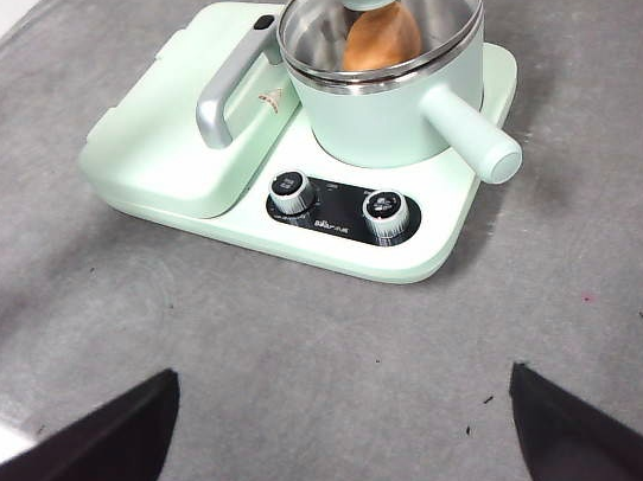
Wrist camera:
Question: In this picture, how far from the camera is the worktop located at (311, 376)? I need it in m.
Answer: 0.412 m

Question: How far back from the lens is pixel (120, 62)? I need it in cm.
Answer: 75.8 cm

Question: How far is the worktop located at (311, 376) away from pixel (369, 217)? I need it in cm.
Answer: 13.1 cm

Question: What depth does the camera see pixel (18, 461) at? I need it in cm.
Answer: 8.3 cm

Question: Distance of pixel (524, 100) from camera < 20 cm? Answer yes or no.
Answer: no

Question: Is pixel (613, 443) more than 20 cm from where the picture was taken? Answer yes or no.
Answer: no

